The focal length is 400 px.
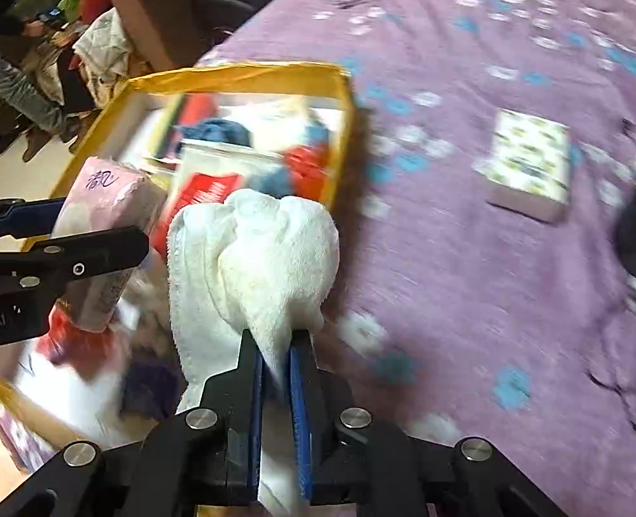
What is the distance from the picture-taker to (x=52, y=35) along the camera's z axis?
173.6cm

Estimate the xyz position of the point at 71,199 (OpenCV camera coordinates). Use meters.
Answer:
(-0.125, -0.029, 0.172)

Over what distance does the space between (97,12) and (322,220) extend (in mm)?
1734

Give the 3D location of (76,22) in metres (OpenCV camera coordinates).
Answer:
(-1.402, -1.414, 1.710)

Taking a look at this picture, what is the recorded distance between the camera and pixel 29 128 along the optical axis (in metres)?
2.097

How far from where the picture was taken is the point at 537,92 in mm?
283

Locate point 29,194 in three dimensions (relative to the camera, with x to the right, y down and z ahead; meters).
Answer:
(-1.556, -0.333, 1.701)

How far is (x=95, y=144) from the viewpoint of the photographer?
1.032 ft

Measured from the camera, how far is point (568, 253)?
0.220 m

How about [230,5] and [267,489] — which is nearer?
[267,489]

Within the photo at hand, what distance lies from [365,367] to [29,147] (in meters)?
2.549

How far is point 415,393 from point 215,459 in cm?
16.1

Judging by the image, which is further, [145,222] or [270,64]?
[270,64]

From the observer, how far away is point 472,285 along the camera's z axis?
229mm

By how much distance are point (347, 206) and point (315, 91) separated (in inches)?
4.41

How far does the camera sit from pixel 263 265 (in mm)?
122

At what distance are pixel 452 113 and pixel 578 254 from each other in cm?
15.1

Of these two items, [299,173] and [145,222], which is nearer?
[145,222]

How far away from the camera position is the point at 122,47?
1202 millimetres

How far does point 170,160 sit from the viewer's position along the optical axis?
0.300m

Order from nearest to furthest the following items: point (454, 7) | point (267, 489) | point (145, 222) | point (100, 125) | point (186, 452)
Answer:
point (186, 452) → point (267, 489) → point (145, 222) → point (100, 125) → point (454, 7)

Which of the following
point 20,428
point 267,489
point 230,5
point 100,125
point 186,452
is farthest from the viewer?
point 230,5

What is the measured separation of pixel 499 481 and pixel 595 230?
0.755 feet
